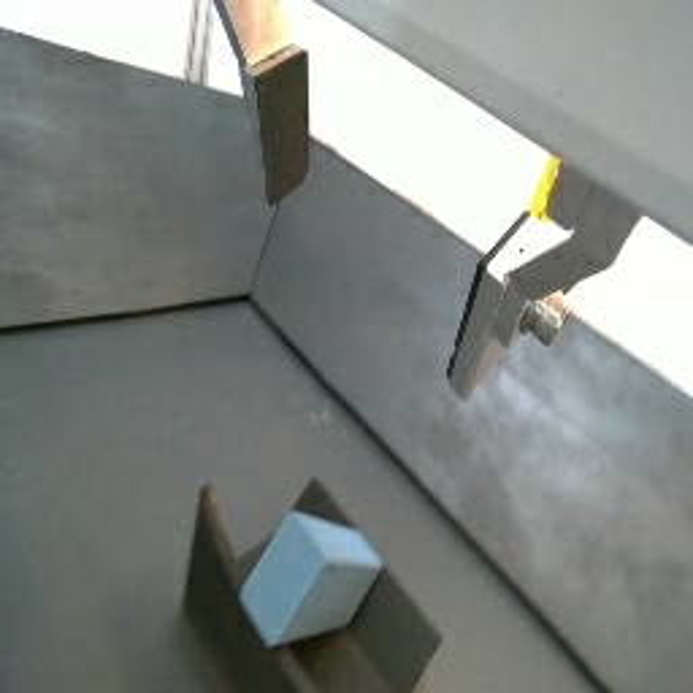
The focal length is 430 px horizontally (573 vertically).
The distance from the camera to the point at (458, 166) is 59.3cm.
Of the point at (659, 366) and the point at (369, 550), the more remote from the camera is the point at (659, 366).
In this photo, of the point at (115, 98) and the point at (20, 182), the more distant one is the point at (115, 98).
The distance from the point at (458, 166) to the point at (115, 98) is 43.2cm.
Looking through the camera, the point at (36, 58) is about 39.6cm away.
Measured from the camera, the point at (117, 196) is 43.7cm away.
